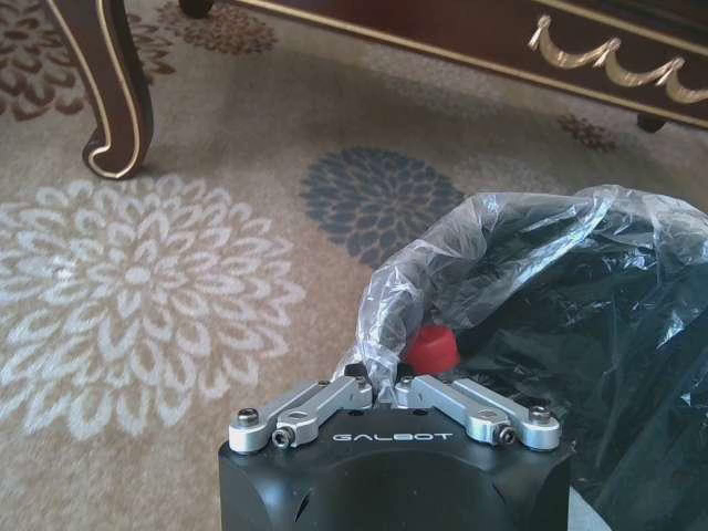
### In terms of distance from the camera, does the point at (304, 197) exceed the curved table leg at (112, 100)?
Yes

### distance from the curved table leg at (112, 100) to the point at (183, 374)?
Approximately 39.2 centimeters.

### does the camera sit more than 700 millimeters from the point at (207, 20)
Yes

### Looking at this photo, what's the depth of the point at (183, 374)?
52.5 centimeters.

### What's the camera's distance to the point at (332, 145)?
Depth: 92.5 centimeters.

